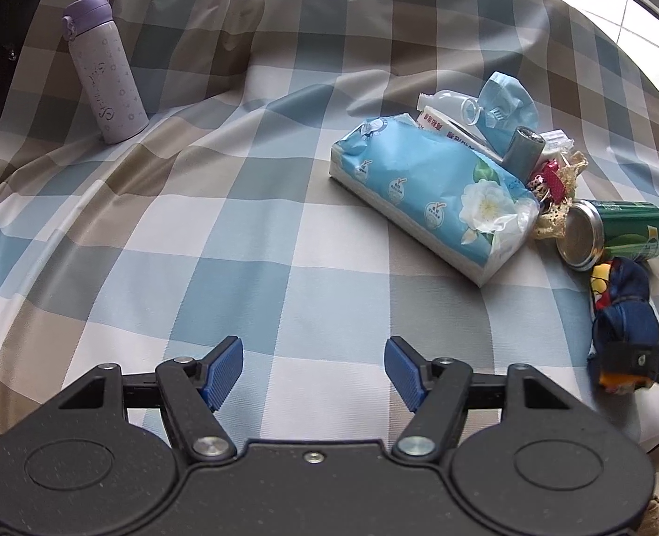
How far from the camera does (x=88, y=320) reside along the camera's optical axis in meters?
0.183

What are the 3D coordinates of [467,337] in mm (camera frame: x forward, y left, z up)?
(192, -81, -41)

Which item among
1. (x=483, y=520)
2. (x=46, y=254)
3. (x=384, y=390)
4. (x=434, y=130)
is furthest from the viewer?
(x=434, y=130)

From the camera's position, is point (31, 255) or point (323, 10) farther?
point (323, 10)

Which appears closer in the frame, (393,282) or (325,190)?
(393,282)

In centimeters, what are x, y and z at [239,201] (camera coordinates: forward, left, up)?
(26.2, 7.0, 5.1)

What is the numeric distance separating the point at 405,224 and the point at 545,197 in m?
0.124

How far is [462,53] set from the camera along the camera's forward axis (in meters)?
0.379

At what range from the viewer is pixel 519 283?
21.9 cm

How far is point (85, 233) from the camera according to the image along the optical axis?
0.228 meters

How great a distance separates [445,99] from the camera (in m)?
0.335

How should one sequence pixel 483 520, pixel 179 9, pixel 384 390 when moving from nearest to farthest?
pixel 483 520 → pixel 384 390 → pixel 179 9

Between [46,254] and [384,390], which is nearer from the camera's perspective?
[384,390]

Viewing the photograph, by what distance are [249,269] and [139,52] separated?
1.224 feet

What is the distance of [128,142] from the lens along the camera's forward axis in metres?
0.340

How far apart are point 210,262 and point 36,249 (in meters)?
0.166

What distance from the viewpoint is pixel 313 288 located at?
0.211 metres

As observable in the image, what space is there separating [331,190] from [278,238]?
0.066m

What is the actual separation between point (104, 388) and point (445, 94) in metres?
0.393

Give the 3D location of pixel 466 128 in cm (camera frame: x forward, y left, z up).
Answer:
(31.7, -14.1, 14.1)

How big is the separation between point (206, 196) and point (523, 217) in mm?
238

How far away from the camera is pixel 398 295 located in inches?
8.26

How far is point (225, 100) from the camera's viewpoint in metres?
0.379
